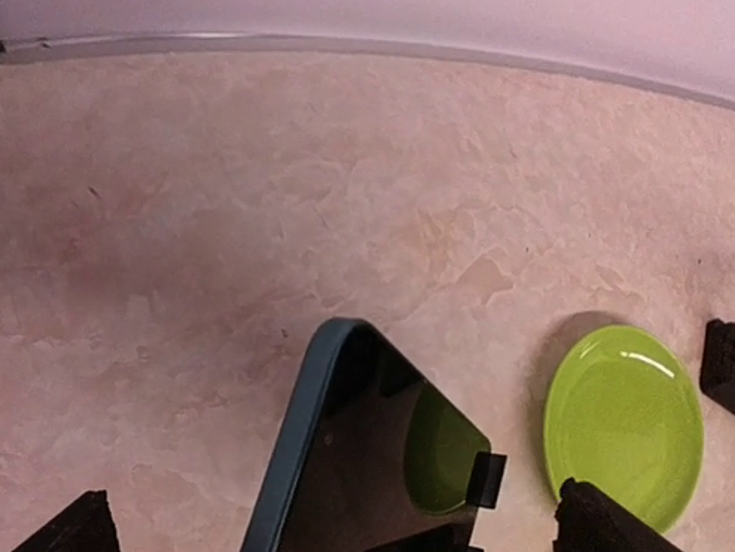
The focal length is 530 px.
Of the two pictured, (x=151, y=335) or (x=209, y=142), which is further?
(x=209, y=142)

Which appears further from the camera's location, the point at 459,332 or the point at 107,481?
the point at 459,332

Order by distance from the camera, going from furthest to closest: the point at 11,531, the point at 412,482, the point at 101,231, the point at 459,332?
1. the point at 459,332
2. the point at 101,231
3. the point at 11,531
4. the point at 412,482

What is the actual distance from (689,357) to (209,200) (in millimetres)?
380

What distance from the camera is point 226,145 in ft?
1.063

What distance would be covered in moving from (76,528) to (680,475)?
0.379 m

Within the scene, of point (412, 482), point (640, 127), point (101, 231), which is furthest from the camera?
point (640, 127)

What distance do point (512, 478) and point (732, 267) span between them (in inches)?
12.82

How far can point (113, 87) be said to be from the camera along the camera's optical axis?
1.041 ft

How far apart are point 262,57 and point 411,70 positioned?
0.117m

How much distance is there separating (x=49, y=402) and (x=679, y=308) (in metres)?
0.452

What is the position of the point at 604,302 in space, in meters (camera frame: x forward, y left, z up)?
(0.362, -0.175, -0.020)

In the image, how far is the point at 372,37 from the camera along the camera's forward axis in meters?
0.419

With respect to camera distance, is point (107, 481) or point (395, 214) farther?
point (395, 214)

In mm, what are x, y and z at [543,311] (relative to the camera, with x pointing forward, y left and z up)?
(343, -120, -24)

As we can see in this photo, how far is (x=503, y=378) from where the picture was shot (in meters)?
0.317

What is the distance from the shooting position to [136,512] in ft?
0.763

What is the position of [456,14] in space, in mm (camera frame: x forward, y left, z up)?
(408, -79, 223)

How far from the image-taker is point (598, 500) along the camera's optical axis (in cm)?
8.5

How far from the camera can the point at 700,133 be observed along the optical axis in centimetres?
49.4

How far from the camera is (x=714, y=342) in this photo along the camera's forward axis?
37.0cm

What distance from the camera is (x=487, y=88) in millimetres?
410

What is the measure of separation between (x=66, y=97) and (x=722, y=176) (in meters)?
0.620
